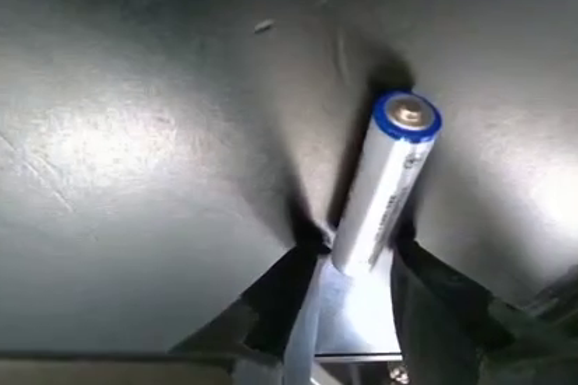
Q: fingertips to the white battery @ (386, 188) under 1.9 cm? Return a boolean.
A: False
